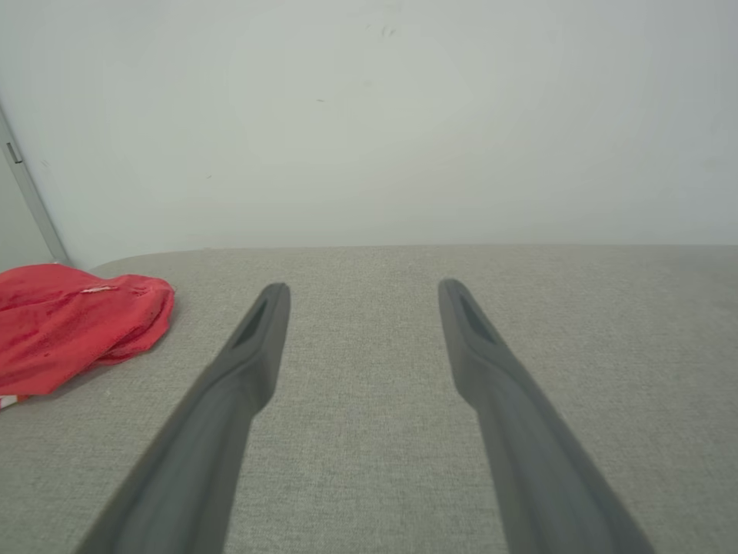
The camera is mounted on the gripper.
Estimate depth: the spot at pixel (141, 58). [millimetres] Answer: 570 millimetres.
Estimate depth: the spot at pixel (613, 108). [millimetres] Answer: 556 millimetres.
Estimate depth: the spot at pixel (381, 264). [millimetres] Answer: 436 millimetres.
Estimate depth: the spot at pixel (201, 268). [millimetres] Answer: 448 millimetres.
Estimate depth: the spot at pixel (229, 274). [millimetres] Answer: 427 millimetres.
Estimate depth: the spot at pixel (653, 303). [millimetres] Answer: 335 millimetres.
